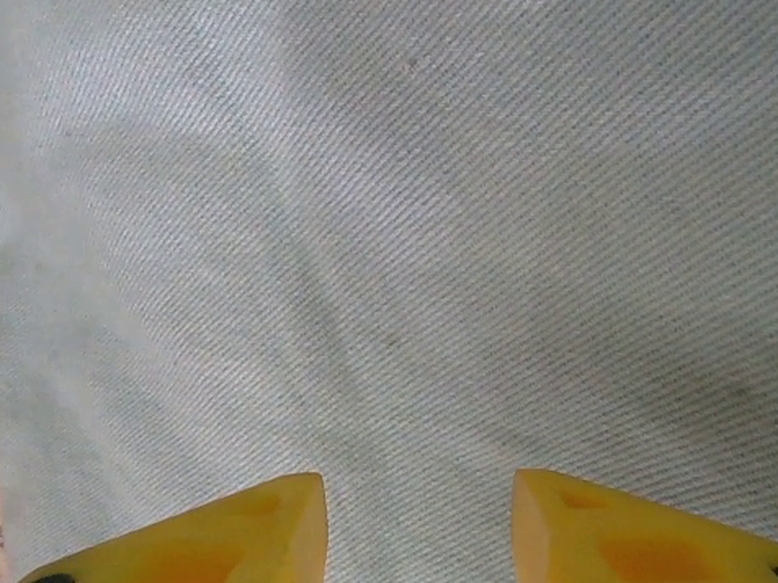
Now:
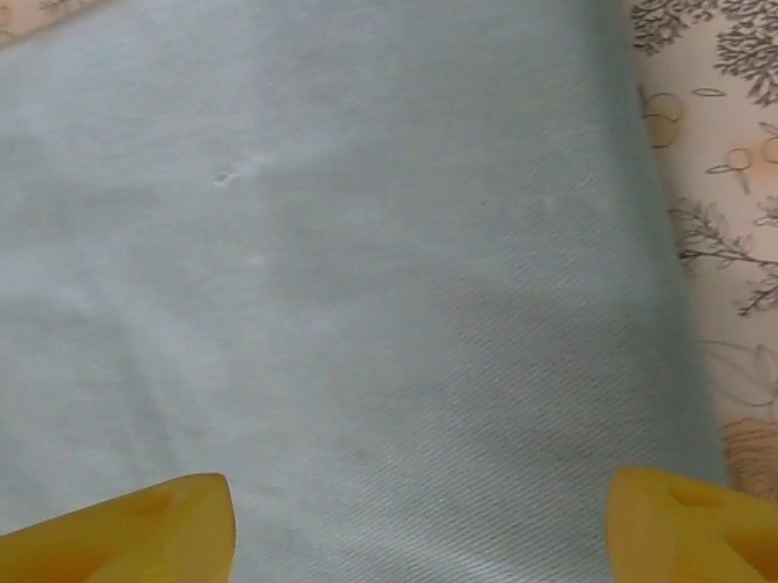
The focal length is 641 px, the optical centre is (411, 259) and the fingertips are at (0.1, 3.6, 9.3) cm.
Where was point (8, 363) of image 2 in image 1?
[104, 226]
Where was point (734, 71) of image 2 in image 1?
out of view
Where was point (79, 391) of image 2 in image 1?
[204, 267]
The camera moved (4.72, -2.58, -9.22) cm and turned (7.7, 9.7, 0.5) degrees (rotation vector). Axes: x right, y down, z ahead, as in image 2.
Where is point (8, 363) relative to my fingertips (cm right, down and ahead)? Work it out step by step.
Match in image 1: (104, 226)
Lens distortion: small
With the camera's turn undone = (104, 226) rotated by (-7.7, -9.7, -0.5) degrees = (-44, 317)
Parallax in x = -44 - 8 = -52 px
Pixels from centre = -44 - 411 = -455 px
Depth = (focal length · move right - pixels from centre · move ahead) / parallax = (641 · 4.72 - (-455) · (-9.22)) / (-52) = (3025.52 - 4195.1) / (-52) = -1169.58 / (-52) = 22.5 cm
Right of the camera ≈ -14.3 cm
Down from the camera ≈ 3.7 cm
Offset = (right, down, depth) - fingertips = (-14.3, 3.7, 22.5) - (0.1, 3.6, 9.3) = (-14.4, 0.1, 13.2) cm
If I closed now, would that point be between the fingertips? no
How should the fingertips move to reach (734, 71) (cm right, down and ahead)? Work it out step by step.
Match in image 1: out of view, so can't triangulate
Depth by eye ≈ 16.8 cm
Right of the camera ≈ 8.6 cm
Down from the camera ≈ -5.0 cm
Offset = (right, down, depth) - fingertips = (8.6, -5.0, 16.8) - (0.1, 3.6, 9.3) = (8.5, -8.6, 7.5) cm
If I closed now, would that point be between the fingertips? no
